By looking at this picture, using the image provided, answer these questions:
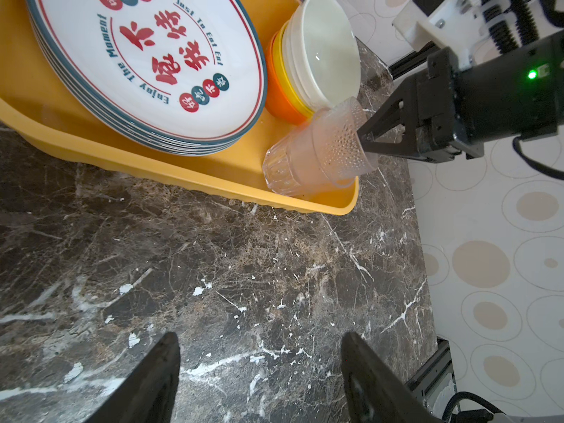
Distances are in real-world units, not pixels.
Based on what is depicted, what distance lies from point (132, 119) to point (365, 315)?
1.382 feet

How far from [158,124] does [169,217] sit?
7.9 cm

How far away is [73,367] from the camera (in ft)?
0.512

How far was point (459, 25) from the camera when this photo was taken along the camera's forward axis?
21.3cm

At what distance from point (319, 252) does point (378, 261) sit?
0.178 metres

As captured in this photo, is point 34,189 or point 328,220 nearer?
point 34,189

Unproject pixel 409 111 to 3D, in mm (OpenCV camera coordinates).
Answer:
(105, -78, 210)

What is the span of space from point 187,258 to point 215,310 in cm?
5.7

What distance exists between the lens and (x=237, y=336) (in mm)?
248

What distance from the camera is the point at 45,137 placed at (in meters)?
0.112

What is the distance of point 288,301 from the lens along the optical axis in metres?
0.305

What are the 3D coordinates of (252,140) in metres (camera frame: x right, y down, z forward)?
(-0.039, -0.085, 0.302)

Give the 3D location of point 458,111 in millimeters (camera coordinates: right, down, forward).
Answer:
(131, -70, 191)

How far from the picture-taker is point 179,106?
21.0 centimetres

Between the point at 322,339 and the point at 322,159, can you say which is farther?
the point at 322,339

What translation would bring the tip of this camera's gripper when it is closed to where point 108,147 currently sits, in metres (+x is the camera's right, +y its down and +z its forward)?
(-0.093, -0.086, 0.037)

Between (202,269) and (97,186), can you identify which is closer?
(97,186)

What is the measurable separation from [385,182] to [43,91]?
0.573 metres

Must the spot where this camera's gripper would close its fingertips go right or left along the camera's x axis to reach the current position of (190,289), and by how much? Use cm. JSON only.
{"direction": "left", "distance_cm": 8.0}

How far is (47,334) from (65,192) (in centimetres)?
9.5

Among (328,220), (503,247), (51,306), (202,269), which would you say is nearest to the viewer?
(51,306)

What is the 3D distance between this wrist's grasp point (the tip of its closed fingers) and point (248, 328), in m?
0.181

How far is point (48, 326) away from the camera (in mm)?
150

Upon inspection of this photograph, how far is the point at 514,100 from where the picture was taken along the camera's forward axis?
0.177 m

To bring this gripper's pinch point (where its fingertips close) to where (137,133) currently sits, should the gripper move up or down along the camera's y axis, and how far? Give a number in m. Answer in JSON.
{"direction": "up", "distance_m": 0.107}

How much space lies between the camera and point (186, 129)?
201 mm

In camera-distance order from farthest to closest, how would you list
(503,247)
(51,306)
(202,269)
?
(503,247), (202,269), (51,306)
